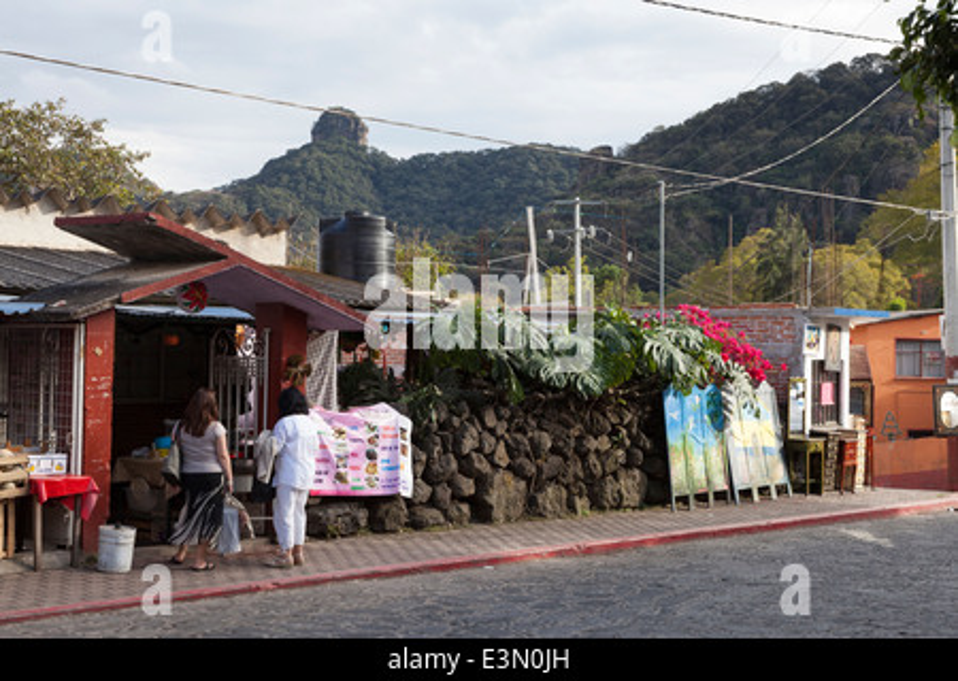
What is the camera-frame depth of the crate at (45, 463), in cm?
1075.4
